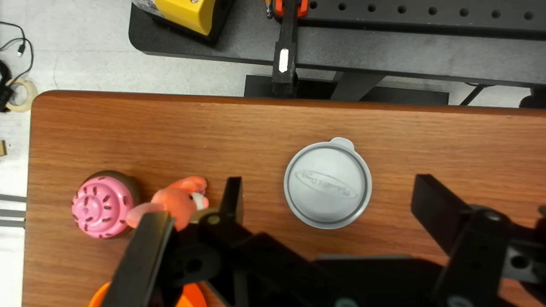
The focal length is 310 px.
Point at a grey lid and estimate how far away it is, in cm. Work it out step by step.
Pixel: (326, 175)
Endpoints: (315, 143), (340, 227)
Size in pixels = √((340 − 315)² + (227 − 143)²) = 88 px
Actual size ≈ 6.8 cm
Distance = focal length × actual size ÷ size in pixels = 310 × 6.8 ÷ 88 = 24.0 cm
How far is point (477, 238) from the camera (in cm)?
9.5
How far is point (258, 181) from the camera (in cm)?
25.9
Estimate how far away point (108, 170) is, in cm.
24.9
